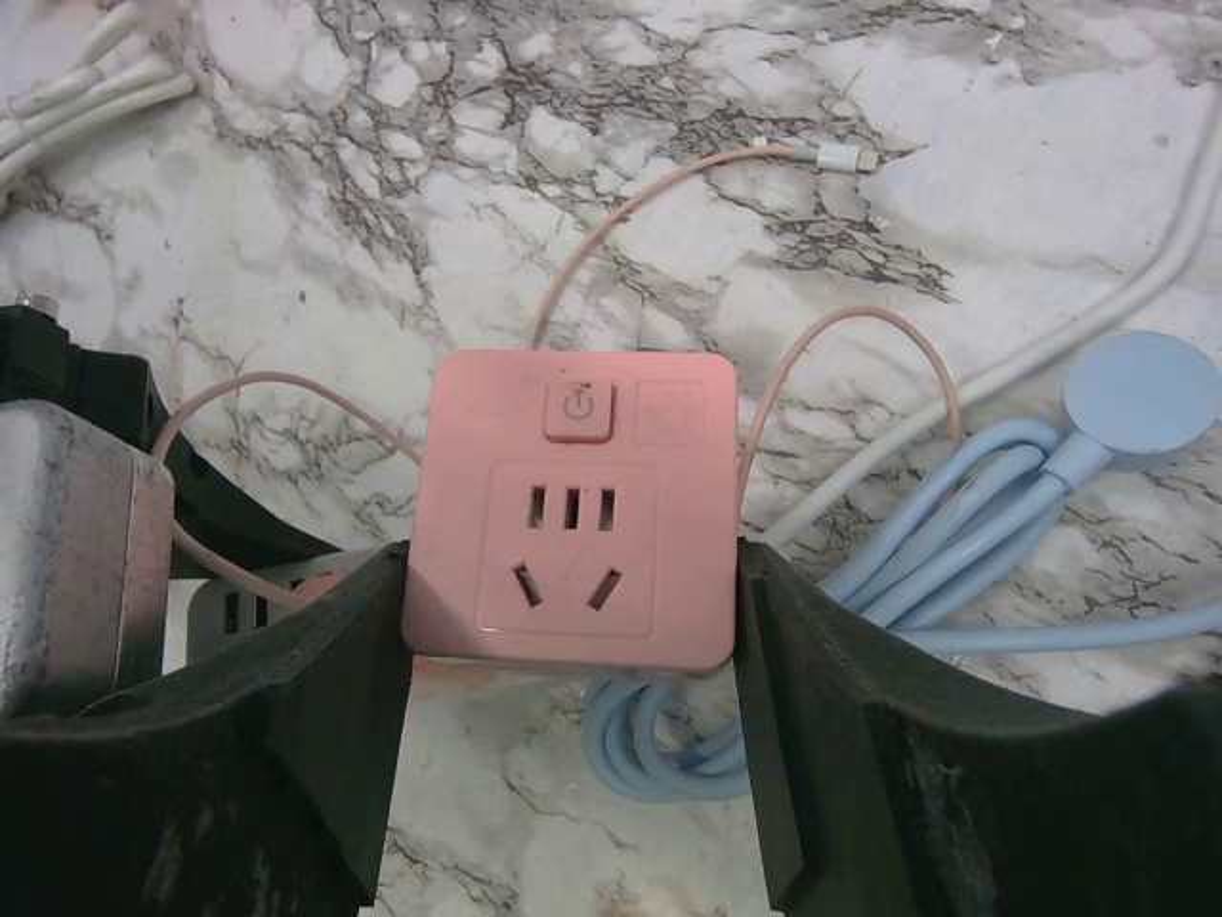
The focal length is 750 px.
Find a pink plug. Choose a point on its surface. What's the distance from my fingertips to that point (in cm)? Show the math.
Where the fingertips would meet: at (587, 562), depth ≈ 14.9 cm
Pink plug: at (573, 449), depth ≈ 13.7 cm
Forward = object depth - fingertip depth = 13.7 - 14.9 = -1.2 cm
Right of the fingertips ≈ -0.2 cm
Down from the fingertips ≈ -2.2 cm
Total distance = √(forward² + right² + down²) = √((-1.2)² + (-0.2)² + (-2.2)²) = 2.5 cm
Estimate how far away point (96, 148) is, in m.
0.39
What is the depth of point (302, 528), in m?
0.32
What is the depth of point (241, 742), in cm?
7.4
